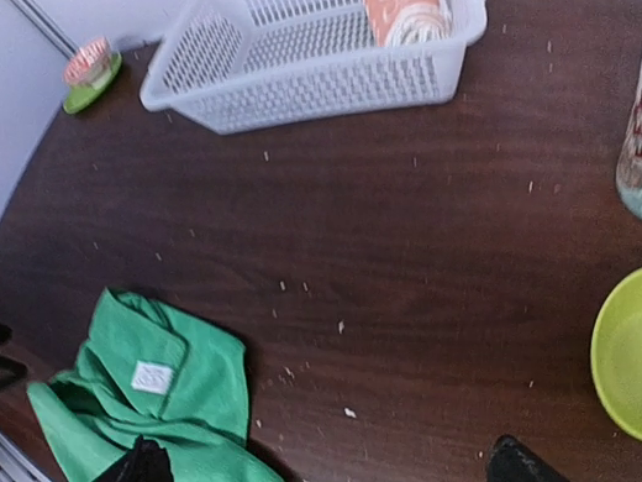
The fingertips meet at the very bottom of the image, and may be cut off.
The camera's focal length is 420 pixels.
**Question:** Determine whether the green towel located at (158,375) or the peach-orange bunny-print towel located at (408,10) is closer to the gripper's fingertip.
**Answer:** the green towel

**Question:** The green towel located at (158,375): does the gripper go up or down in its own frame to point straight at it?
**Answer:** down

